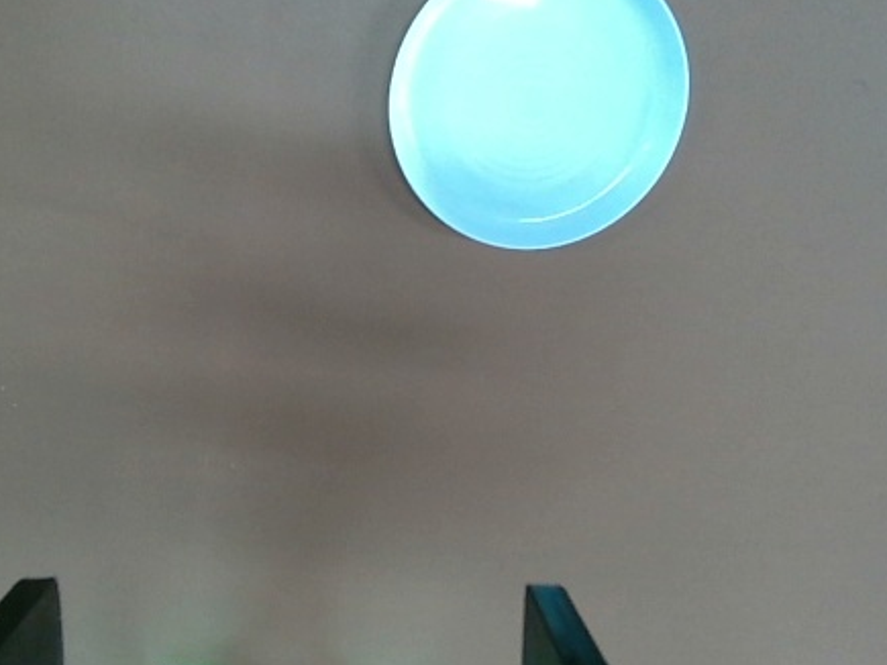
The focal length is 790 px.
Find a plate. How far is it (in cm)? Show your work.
Pixel: (539, 98)
Edges: (390, 95), (688, 95)
Apparent size = 688 - 390 = 298 px
Real size ≈ 18.5 cm
Depth = focal length × real size / apparent size = 790 × 18.5 / 298 = 49.0 cm
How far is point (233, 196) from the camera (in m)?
0.528
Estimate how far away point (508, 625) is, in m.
0.662
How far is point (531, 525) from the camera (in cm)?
62.4
